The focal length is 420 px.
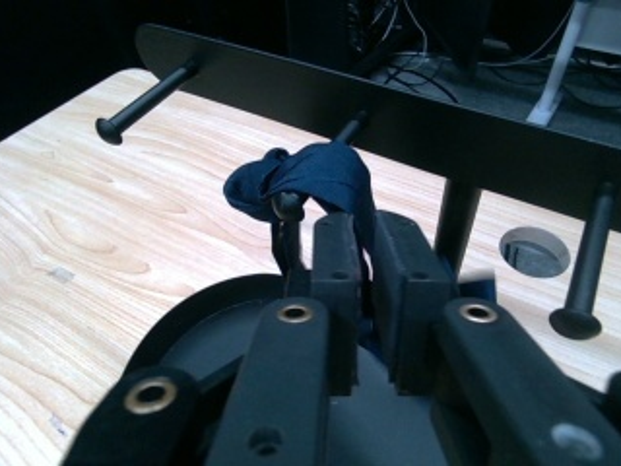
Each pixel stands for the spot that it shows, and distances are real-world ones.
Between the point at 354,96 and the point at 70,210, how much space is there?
0.362 m

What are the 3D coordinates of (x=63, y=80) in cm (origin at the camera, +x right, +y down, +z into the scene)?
(-55.1, -34.0, 95.7)

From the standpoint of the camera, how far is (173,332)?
280 mm

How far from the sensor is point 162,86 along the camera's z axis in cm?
13.9

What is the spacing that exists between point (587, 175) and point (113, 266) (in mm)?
334

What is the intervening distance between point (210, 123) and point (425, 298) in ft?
1.426

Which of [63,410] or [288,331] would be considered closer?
[288,331]

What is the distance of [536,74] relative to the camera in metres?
1.614

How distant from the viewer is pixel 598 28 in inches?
48.82

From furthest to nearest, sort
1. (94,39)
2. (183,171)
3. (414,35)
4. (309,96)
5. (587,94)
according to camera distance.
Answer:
(414,35), (587,94), (94,39), (183,171), (309,96)

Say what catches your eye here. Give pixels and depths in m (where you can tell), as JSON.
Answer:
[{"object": "dark blue cloth", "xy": [305, 179]}, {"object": "black rack", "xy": [460, 133], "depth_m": 0.109}]

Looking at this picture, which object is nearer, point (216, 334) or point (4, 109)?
point (216, 334)

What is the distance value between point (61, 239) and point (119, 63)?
0.907m

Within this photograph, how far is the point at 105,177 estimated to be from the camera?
0.423m

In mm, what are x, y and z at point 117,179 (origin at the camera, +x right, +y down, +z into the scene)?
(-188, -52, 419)

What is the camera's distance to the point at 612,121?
1.404m

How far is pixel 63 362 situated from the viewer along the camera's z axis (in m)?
0.291

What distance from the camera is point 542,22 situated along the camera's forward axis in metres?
1.515
